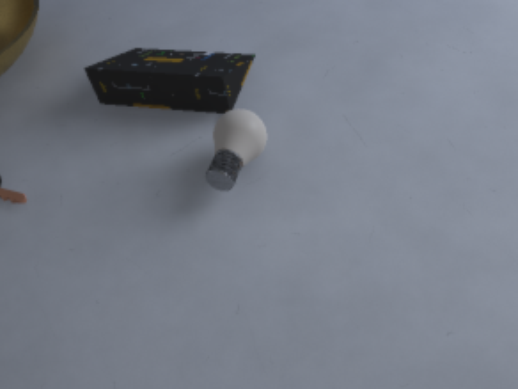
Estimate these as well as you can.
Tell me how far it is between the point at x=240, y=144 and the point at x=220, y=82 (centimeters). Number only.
5
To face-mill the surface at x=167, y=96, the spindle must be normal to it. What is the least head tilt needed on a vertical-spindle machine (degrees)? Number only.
90
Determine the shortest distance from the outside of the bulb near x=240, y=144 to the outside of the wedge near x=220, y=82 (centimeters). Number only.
2
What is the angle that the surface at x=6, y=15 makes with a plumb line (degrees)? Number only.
52
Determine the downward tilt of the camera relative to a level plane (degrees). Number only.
48
